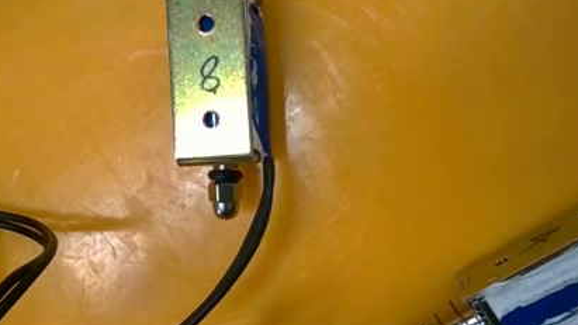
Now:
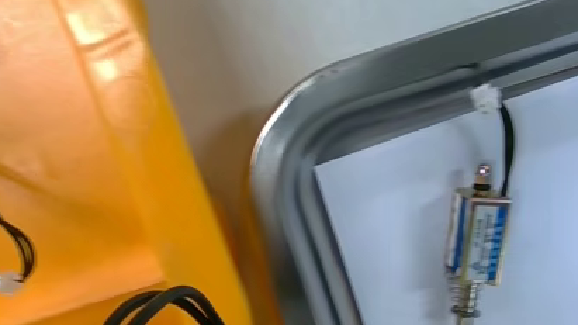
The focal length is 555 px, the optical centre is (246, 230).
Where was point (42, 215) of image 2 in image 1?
out of view
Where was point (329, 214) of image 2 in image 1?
out of view
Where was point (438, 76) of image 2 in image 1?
out of view
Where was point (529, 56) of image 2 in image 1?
out of view
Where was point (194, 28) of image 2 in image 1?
out of view
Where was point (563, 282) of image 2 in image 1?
out of view
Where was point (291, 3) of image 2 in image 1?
out of view
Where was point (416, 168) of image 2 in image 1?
out of view
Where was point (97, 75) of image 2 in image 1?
out of view
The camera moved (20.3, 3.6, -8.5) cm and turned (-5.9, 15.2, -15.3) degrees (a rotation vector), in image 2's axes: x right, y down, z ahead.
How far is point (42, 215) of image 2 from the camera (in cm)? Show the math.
In image 1: out of view, so can't triangulate
Depth ≈ 19.6 cm
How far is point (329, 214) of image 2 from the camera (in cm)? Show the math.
In image 1: out of view, so can't triangulate
Depth ≈ 19.2 cm
